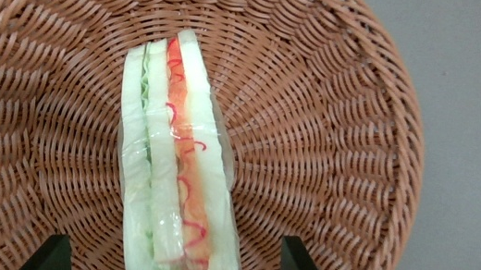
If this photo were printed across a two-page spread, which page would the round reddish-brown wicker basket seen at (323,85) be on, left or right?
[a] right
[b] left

[a]

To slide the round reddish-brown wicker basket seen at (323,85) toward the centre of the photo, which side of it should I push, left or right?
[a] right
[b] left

[a]

